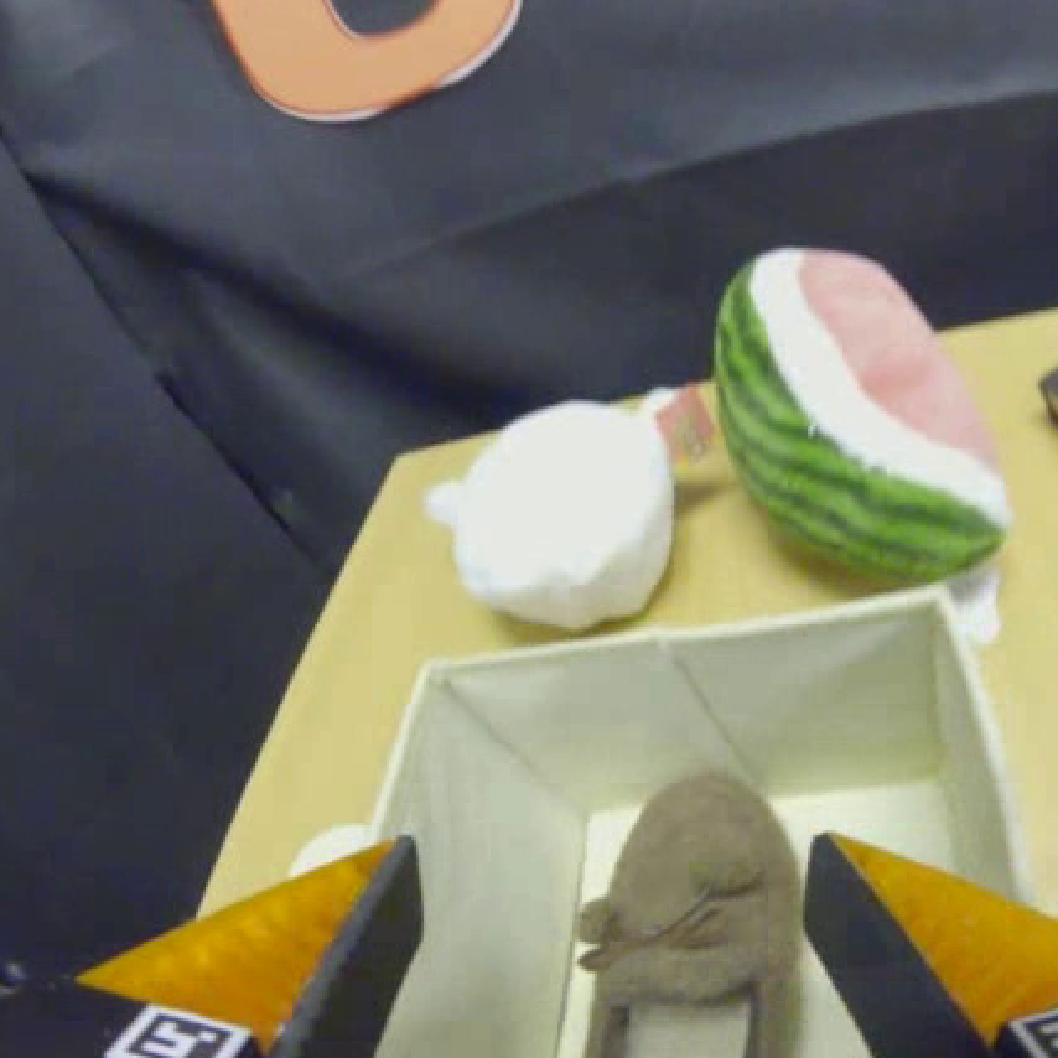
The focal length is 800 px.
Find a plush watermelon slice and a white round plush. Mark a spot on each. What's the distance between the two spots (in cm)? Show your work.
Plush watermelon slice: pixel (858, 432), depth: about 38.9 cm
White round plush: pixel (561, 506), depth: about 46.0 cm
Offset in the image plane: about 16.0 cm
Depth offset = 46.0 - 38.9 = 7.1 cm
Distance = sqrt(offset in the image plane^2 + depth offset^2) = sqrt(16.0^2 + 7.1^2) = 17.5 cm
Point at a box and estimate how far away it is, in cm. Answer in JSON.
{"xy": [823, 704], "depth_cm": 28.5}
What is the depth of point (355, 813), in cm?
44.1
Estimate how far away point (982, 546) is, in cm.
38.3
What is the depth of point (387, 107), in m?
0.633
